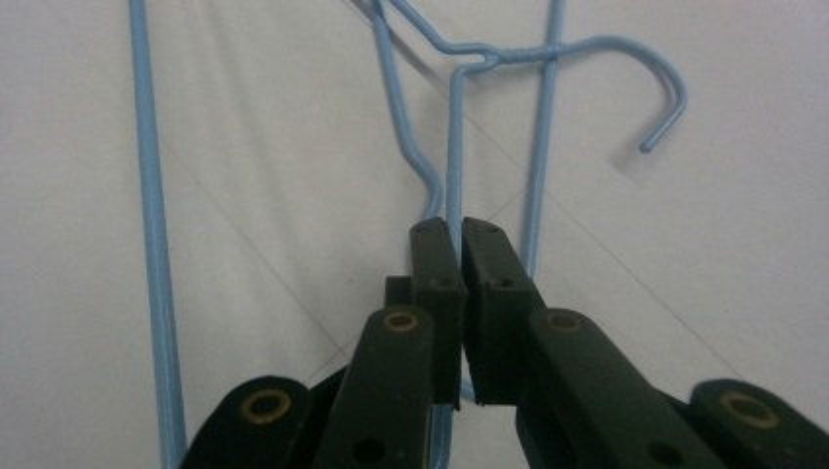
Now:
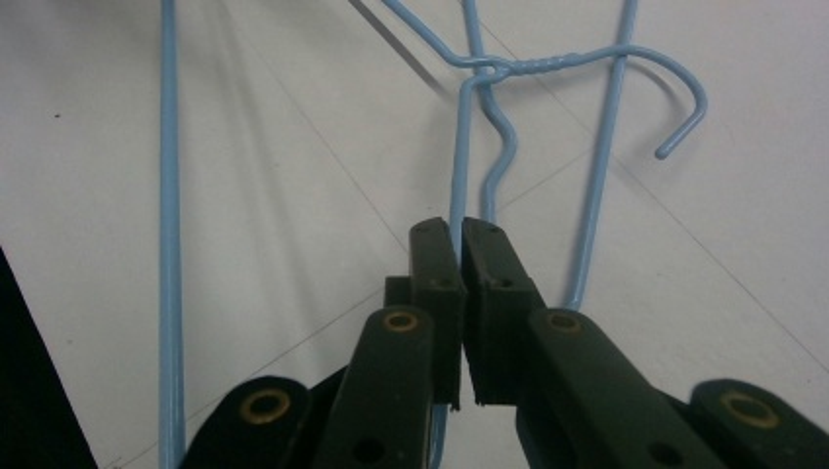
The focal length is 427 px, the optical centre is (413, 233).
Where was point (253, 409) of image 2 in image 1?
on the gripper
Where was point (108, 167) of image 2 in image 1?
out of view
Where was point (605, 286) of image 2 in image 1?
hidden
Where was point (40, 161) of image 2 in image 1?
out of view
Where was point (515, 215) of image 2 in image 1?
hidden
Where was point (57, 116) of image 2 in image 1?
out of view
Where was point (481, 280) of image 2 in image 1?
on the gripper
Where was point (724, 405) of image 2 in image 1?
on the gripper
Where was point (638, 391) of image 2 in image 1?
on the gripper
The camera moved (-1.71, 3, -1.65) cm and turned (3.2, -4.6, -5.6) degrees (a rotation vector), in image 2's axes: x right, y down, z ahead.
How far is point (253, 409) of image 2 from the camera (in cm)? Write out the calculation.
Same point in image 1: it moves with the camera, so can't triangulate
Estimated depth ≈ 5.5 cm
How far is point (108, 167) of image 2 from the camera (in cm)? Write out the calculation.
Same point in image 1: out of view, so can't triangulate
Estimated depth ≈ 15.1 cm
